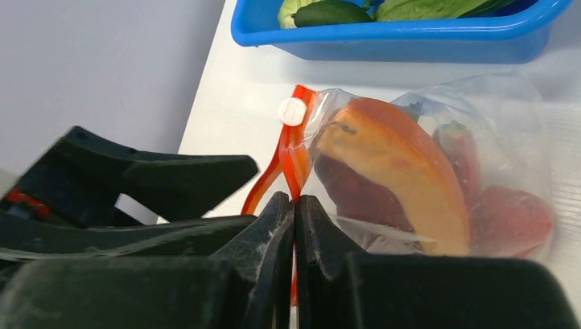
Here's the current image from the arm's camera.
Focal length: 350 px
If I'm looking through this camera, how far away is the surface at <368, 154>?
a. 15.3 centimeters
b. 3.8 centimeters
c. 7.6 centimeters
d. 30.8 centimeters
a

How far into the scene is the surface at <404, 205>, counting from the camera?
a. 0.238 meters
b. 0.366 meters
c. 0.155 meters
c

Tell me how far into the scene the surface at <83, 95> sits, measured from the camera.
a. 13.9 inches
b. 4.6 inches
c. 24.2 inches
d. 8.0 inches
c

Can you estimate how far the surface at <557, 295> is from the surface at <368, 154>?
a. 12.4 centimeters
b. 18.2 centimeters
a

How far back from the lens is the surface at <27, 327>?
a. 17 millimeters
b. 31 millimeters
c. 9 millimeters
b

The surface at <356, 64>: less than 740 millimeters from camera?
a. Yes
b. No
a

